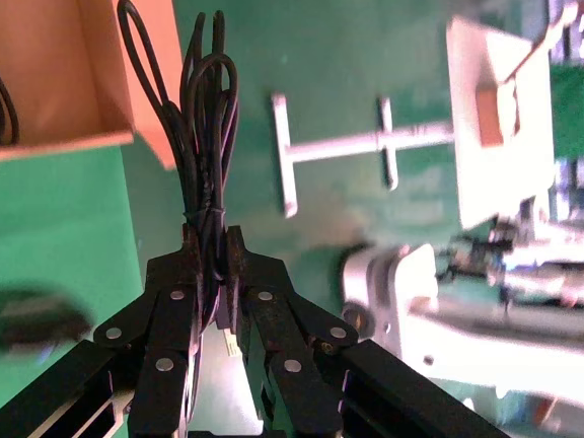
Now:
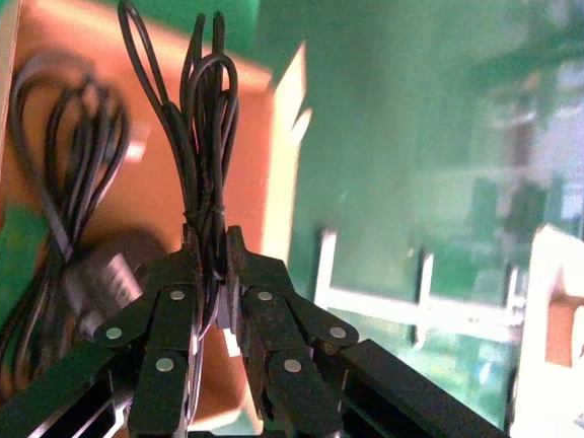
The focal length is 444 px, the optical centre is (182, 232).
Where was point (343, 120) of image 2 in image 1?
out of view
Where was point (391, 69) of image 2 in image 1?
out of view
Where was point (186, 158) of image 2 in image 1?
on the gripper
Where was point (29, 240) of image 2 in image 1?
out of view
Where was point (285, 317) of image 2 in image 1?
on the gripper
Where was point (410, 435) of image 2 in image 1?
on the gripper
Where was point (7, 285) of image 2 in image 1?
out of view
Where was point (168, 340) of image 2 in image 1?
on the gripper
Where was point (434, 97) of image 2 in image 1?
out of view
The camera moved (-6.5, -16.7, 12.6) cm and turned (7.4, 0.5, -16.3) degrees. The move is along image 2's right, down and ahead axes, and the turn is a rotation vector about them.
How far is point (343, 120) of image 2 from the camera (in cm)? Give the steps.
Match in image 1: out of view, so can't triangulate
Estimated depth ≈ 59.9 cm
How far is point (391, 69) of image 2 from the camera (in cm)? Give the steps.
Match in image 1: out of view, so can't triangulate
Estimated depth ≈ 65.8 cm
